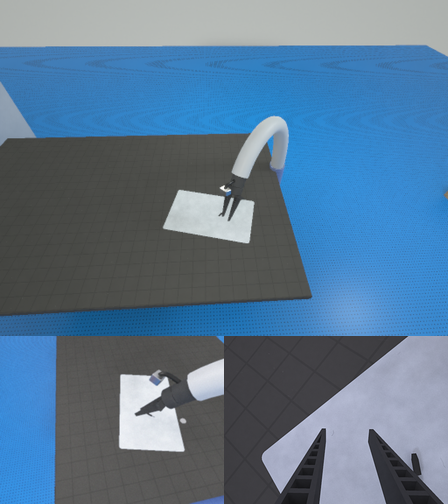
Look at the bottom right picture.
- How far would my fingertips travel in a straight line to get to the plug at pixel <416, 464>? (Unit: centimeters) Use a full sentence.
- The plug at pixel <416, 464> is located 9 cm from the end effector's fingertips.
